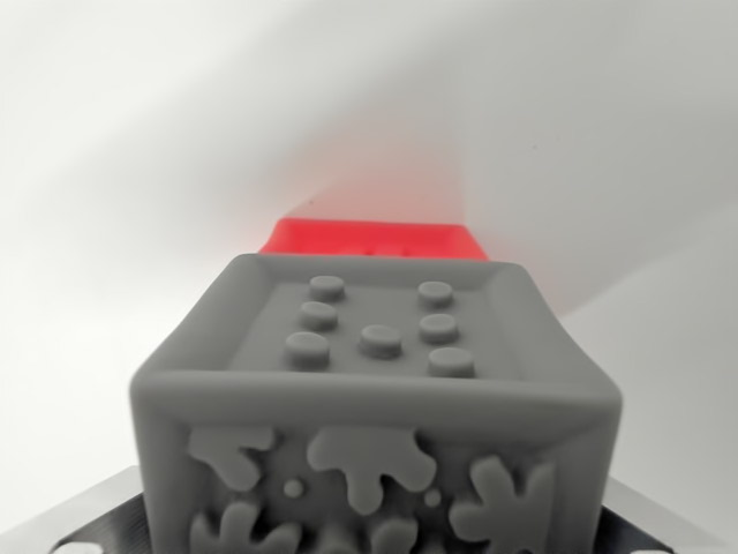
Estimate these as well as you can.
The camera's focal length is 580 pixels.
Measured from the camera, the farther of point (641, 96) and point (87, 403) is point (87, 403).
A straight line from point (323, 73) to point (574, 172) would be 72 millimeters long.
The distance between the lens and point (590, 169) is 159 millimeters.
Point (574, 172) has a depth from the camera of 159 millimeters.
